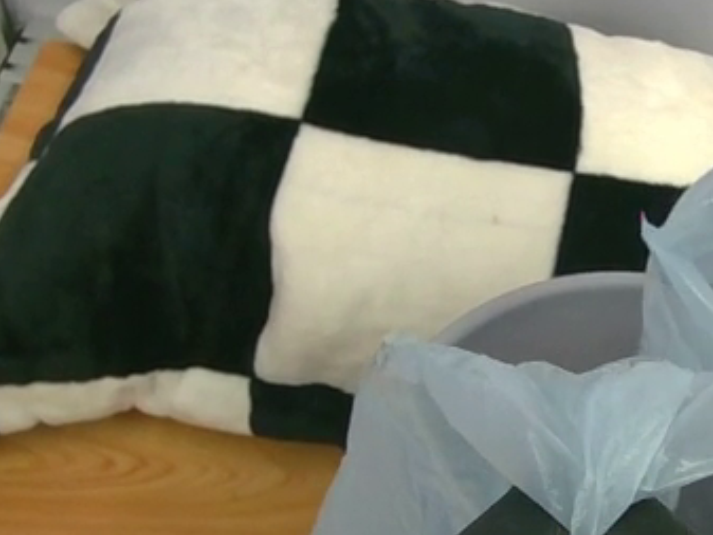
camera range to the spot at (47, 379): 52.5 centimeters
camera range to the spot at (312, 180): 49.5 centimeters
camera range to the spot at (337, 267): 48.5 centimeters
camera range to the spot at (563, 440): 10.9 centimeters
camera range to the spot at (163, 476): 59.1 centimeters
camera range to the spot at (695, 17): 68.1 centimeters
